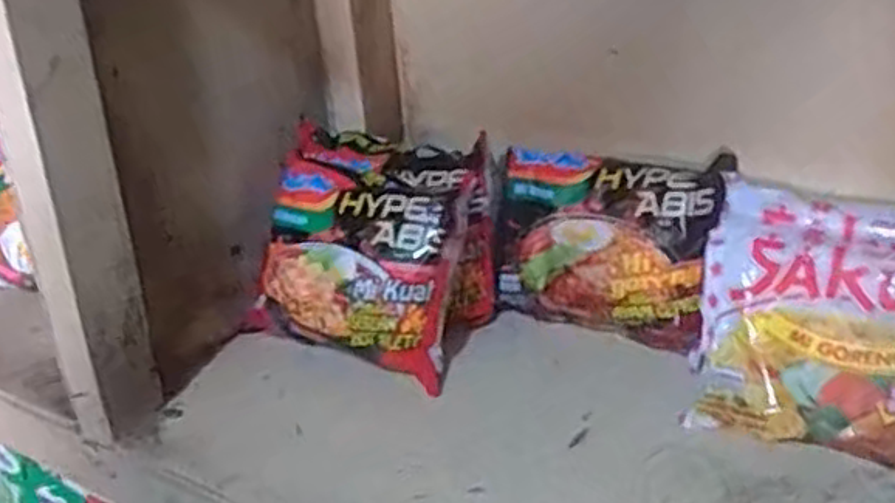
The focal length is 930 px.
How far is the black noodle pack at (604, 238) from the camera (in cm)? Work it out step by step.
Edge pixels: (499, 207), (723, 207)
Actual size ~ 12.2 cm
Apparent size = 723 - 499 = 224 px
Distance from the camera = focal length * actual size / apparent size = 930 * 12.2 / 224 = 50.7 cm
